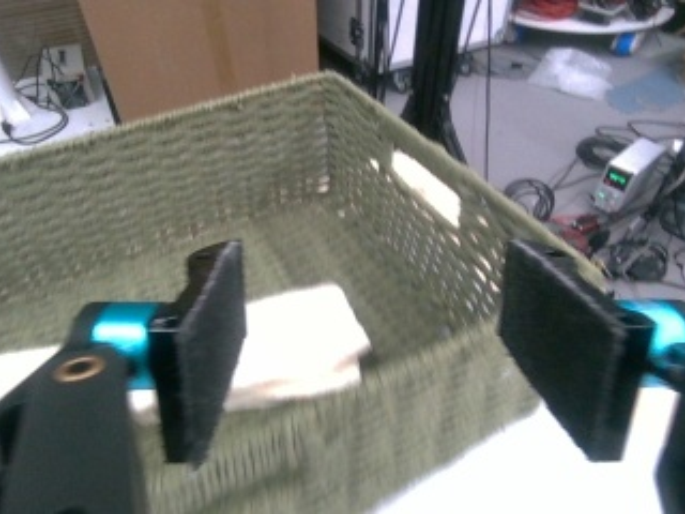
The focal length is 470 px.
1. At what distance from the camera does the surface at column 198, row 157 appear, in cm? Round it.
36 centimeters
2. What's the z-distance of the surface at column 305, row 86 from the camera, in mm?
366 millimeters
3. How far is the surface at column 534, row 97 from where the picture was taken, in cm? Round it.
203 centimeters
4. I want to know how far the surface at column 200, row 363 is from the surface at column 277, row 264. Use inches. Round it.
12 inches
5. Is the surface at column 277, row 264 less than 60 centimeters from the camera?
yes
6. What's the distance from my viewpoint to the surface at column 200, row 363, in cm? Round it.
8 centimeters
